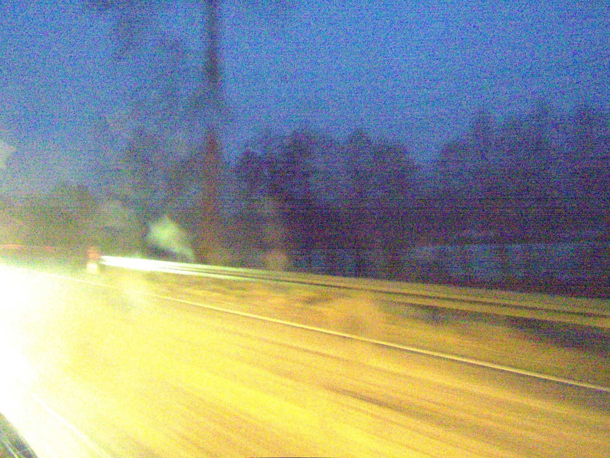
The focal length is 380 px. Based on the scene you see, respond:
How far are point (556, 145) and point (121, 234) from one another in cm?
5934

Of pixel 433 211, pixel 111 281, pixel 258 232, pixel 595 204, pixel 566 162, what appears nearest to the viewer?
pixel 111 281

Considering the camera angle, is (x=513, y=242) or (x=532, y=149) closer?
(x=532, y=149)

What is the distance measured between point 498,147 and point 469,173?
19.7 feet

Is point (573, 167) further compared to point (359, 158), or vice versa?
point (359, 158)

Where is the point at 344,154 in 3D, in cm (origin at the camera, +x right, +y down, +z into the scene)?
(509, -932, 4901)

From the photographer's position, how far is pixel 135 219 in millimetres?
55195

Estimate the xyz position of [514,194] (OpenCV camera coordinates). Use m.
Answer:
(24.17, -3.86, 44.68)

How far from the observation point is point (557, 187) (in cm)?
3775

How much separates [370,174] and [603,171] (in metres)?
25.6

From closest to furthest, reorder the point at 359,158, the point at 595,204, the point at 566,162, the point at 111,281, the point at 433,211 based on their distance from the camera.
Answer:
the point at 111,281 → the point at 433,211 → the point at 595,204 → the point at 566,162 → the point at 359,158

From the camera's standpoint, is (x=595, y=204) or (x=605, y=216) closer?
(x=605, y=216)

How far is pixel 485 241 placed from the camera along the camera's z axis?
156 feet

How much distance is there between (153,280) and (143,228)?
4403 centimetres

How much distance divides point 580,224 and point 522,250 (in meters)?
5.62

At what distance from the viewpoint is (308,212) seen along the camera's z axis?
4934cm

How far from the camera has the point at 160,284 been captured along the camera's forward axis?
34.5ft

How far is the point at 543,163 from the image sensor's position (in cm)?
3955

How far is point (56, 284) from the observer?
1186 cm

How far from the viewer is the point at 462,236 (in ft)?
144

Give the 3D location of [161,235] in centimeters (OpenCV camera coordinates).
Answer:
(-1877, 84, 4913)

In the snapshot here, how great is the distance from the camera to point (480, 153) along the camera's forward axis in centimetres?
4004

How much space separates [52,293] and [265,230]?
49476 millimetres
